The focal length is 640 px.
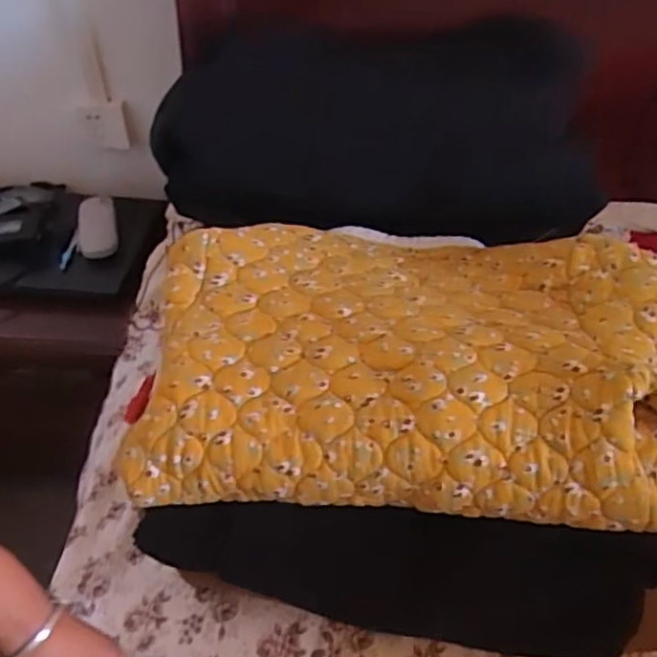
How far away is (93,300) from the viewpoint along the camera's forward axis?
3.573 ft

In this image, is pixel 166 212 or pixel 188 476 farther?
pixel 166 212

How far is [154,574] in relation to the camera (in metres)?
0.736

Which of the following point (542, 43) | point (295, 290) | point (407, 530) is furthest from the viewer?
point (542, 43)

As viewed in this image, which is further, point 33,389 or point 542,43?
point 33,389

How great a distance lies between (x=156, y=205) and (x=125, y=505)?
24.48 inches

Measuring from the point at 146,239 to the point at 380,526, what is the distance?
0.781 meters

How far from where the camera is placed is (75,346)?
1.067m

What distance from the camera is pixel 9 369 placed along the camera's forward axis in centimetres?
112.6

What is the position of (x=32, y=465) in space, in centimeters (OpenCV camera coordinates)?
(-52.8, 24.2, 116.5)

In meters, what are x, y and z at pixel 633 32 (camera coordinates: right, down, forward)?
(0.472, -0.457, 0.960)

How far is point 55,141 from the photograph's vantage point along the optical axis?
1.235 meters

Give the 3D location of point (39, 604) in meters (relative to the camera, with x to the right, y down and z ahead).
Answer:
(-0.197, 0.188, 0.450)

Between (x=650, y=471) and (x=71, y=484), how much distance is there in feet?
3.250

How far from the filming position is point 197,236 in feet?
2.125

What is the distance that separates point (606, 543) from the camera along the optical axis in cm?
52.2

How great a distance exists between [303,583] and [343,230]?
37.0 centimetres

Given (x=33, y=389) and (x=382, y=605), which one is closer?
(x=382, y=605)

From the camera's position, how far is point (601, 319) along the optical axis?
566 mm

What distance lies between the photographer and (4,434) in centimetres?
115.7

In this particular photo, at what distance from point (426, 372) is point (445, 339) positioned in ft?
0.147

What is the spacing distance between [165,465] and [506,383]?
29.0 centimetres

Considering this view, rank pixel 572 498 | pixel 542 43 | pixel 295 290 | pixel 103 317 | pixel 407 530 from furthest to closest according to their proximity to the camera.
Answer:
pixel 103 317, pixel 542 43, pixel 295 290, pixel 407 530, pixel 572 498
